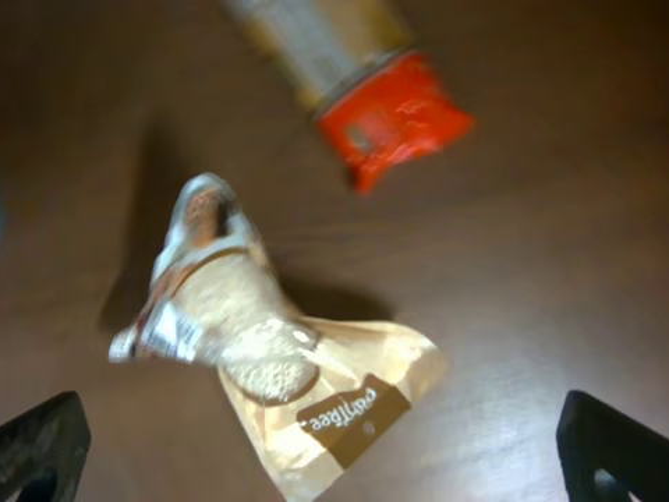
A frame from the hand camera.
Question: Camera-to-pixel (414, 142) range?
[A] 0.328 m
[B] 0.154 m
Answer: A

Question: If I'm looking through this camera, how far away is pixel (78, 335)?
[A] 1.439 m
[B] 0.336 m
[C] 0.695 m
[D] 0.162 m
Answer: B

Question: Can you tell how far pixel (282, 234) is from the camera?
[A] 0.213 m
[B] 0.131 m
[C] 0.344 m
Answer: C

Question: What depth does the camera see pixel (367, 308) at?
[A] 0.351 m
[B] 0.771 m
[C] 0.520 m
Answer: A

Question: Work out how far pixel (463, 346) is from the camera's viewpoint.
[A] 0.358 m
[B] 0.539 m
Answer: A

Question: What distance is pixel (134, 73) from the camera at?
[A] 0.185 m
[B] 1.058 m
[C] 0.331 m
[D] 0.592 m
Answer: C

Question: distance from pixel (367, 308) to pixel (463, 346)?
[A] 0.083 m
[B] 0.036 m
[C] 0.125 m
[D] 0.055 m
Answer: A

